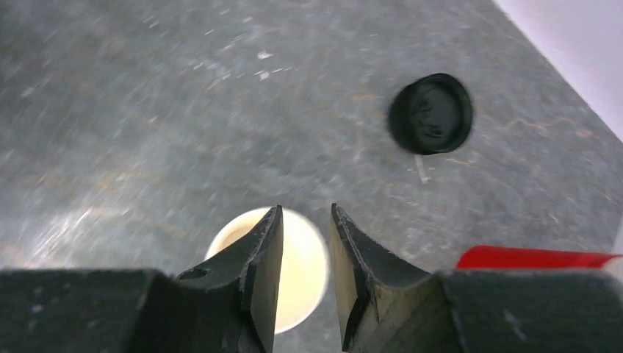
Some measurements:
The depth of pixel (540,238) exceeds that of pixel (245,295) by 396 mm.
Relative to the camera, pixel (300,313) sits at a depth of 228 mm.
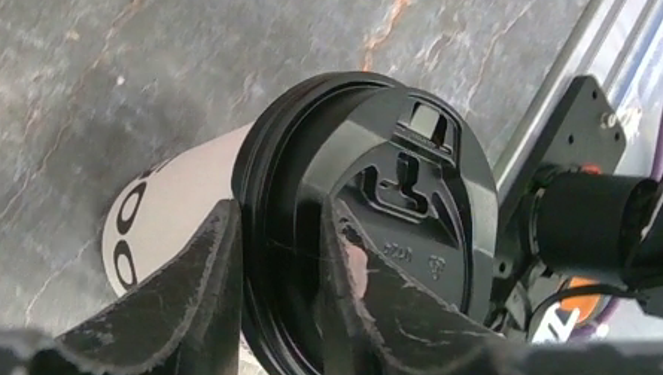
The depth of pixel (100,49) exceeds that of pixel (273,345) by 91 mm.
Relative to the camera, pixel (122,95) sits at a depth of 242 mm.
